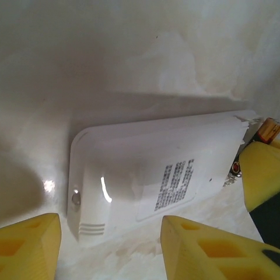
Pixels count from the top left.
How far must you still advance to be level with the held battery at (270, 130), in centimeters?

6.0 centimeters

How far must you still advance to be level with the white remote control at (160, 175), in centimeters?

1.6 centimeters

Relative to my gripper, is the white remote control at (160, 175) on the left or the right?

right

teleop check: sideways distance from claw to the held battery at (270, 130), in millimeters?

right: 98 millimeters

